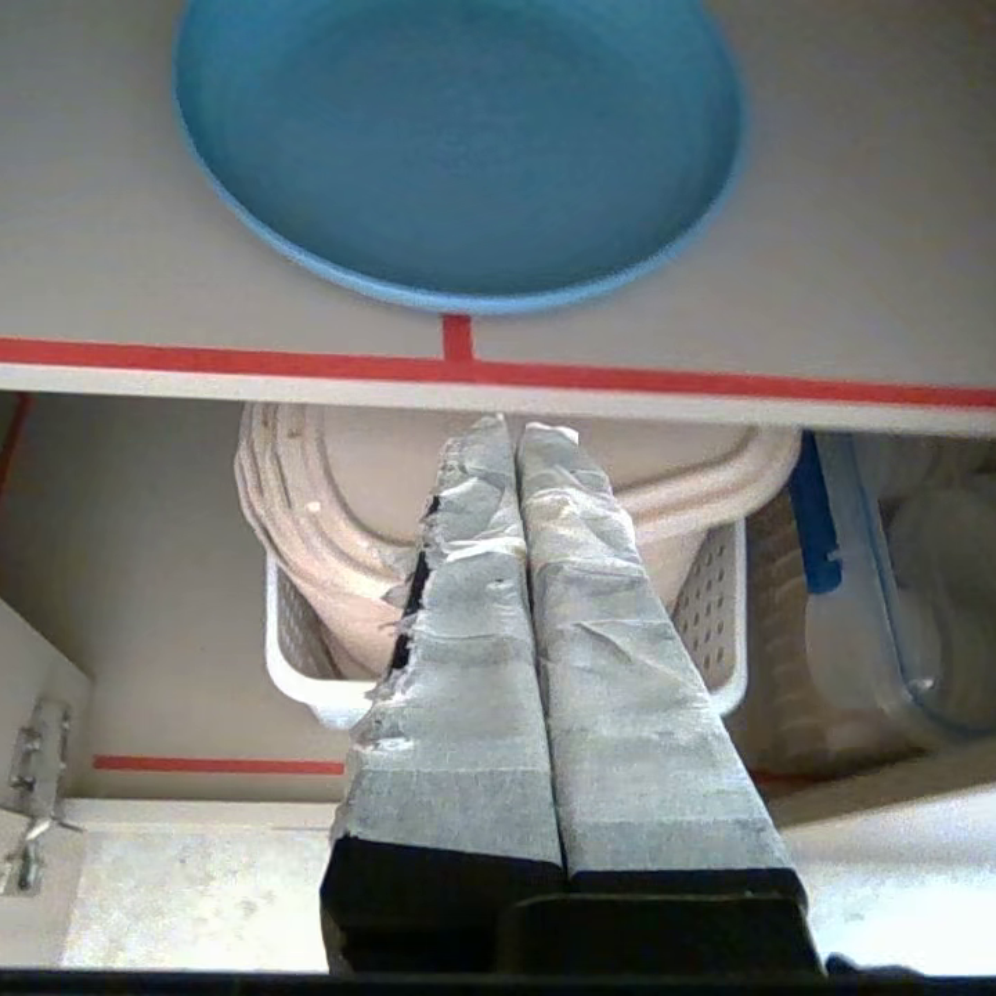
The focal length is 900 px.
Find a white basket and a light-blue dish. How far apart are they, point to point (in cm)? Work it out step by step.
White basket: at (710, 603), depth: about 51.5 cm
Light-blue dish: at (471, 150), depth: about 32.5 cm
Offset in the image plane: about 23.5 cm
Depth offset = 51.5 - 32.5 = 19.0 cm
Total distance = sqrt(offset in the image plane^2 + depth offset^2) = sqrt(23.5^2 + 19.0^2) = 30.2 cm
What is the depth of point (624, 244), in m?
0.301
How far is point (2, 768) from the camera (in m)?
0.486
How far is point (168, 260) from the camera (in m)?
0.295
